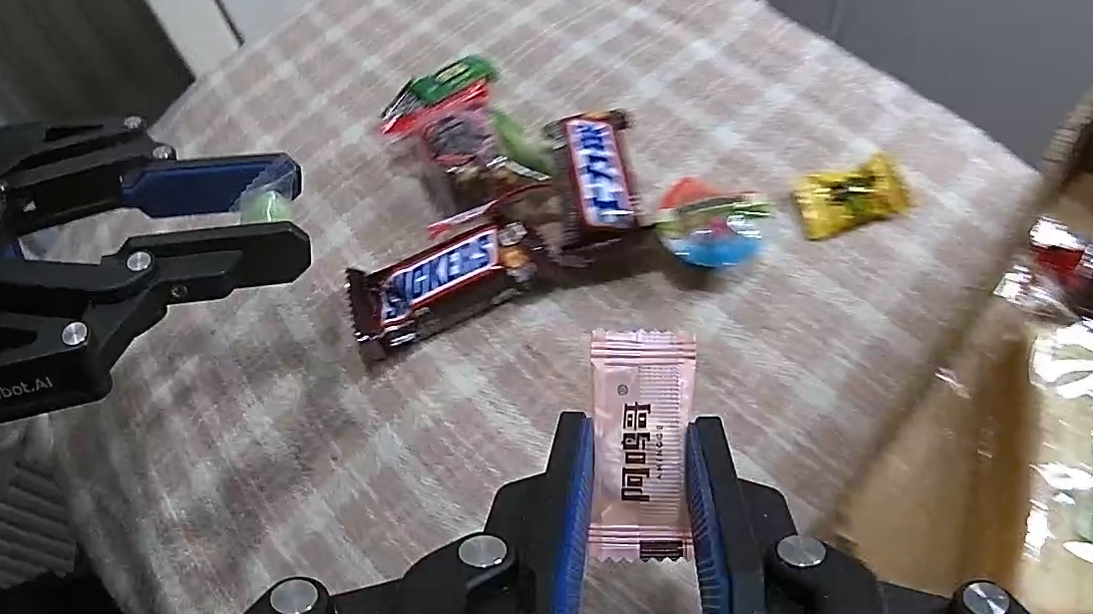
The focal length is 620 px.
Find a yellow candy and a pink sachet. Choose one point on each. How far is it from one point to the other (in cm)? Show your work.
Yellow candy: at (847, 198), depth: about 23.8 cm
Pink sachet: at (641, 374), depth: about 12.6 cm
Difference in the image plane: about 10.0 cm
Depth difference = 23.8 - 12.6 = 11.2 cm
Distance = sqrt(difference in the image plane^2 + depth difference^2) = sqrt(10.0^2 + 11.2^2) = 15.0 cm
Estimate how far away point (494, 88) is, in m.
0.291
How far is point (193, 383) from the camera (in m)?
0.216
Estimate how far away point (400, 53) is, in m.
0.313
